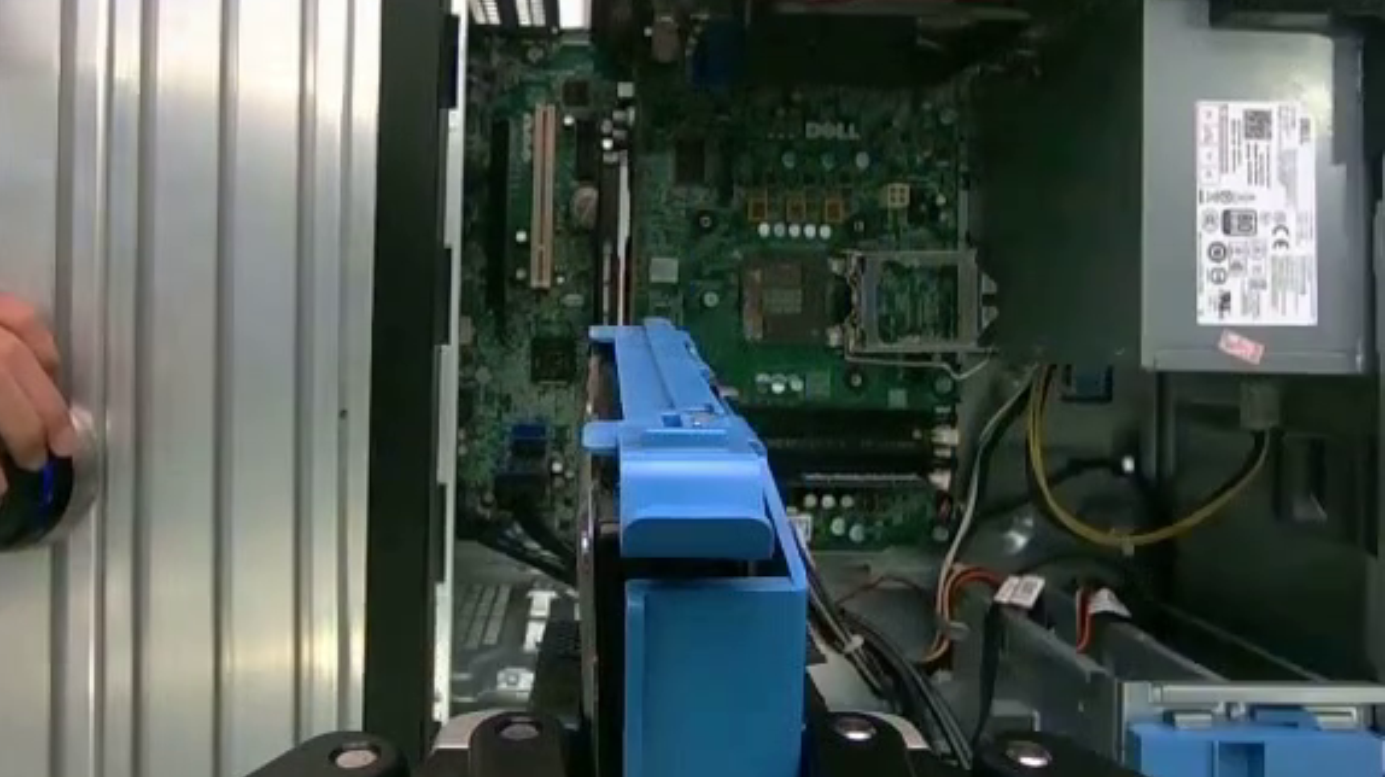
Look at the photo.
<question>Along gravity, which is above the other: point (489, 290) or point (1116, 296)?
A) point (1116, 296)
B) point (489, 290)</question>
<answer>A</answer>
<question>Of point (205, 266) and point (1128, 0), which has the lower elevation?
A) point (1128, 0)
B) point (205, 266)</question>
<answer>B</answer>
